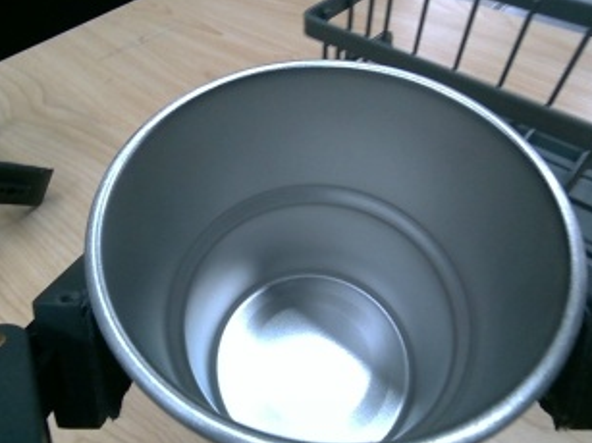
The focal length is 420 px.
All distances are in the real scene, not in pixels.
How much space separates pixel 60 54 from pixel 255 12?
0.184 metres

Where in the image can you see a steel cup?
(336, 266)

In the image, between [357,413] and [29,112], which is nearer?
[357,413]

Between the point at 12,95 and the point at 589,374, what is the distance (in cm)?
39.8

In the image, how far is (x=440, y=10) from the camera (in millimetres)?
403

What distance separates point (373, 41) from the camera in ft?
0.561

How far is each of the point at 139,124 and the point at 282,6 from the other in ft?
0.678

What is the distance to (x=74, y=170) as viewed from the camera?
0.273m

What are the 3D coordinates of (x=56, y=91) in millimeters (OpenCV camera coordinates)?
(-193, -105, 328)

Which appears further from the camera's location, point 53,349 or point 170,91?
point 170,91

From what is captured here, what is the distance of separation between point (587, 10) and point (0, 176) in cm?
29.9

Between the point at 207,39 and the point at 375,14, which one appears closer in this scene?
the point at 207,39

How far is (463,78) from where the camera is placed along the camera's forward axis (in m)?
0.155

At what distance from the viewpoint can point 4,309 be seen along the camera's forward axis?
0.211m

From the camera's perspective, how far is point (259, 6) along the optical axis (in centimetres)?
41.3

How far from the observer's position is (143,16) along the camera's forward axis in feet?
1.325

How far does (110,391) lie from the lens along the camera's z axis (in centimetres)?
7.4

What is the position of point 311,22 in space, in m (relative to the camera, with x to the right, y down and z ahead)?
(0.007, -0.088, 0.184)
